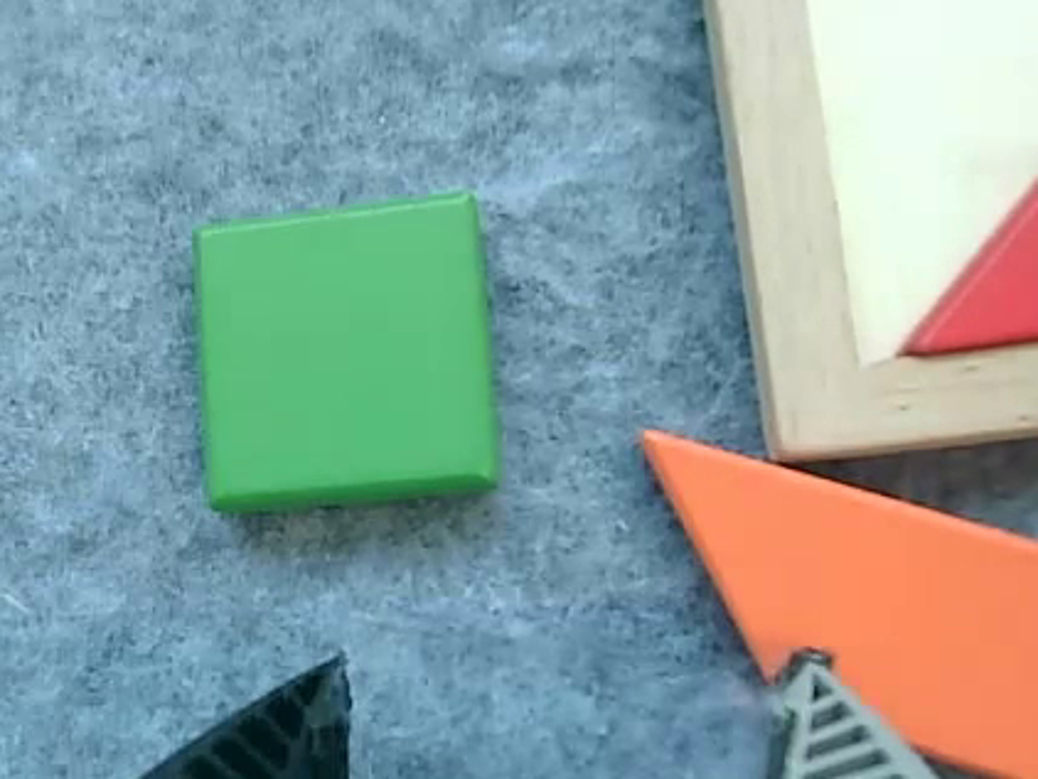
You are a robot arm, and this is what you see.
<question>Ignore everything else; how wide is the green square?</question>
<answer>3.4 centimetres</answer>
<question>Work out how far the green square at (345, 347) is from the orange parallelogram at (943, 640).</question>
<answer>7.2 centimetres</answer>
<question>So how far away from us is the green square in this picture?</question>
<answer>12.9 centimetres</answer>
